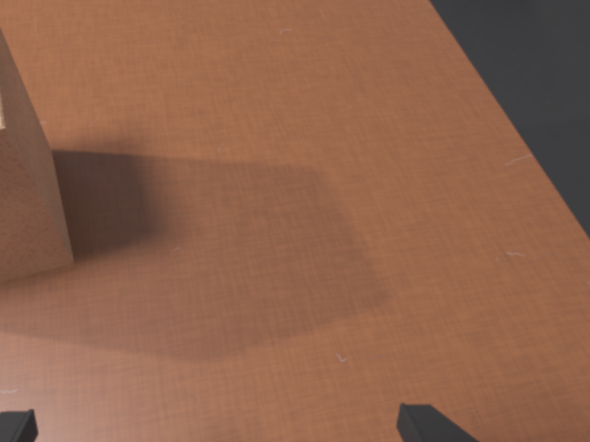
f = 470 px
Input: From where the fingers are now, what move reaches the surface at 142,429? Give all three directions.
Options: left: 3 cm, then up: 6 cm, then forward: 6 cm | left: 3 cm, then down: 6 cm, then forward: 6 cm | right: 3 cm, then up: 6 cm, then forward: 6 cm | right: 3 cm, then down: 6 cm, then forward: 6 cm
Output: left: 3 cm, then down: 6 cm, then forward: 6 cm
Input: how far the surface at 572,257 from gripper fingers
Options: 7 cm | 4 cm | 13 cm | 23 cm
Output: 23 cm
